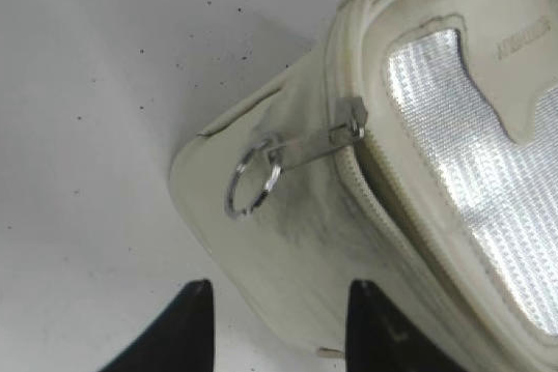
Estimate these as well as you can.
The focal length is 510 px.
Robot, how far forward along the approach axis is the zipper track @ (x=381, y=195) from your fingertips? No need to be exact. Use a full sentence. The zipper track @ (x=381, y=195) lies ahead of the gripper tips, along the gripper axis, by 3 centimeters.
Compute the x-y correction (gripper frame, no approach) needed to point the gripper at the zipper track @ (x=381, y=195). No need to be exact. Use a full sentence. To center the zipper track @ (x=381, y=195) on the tool axis, the gripper moves 3 centimeters to the right and 2 centimeters up.
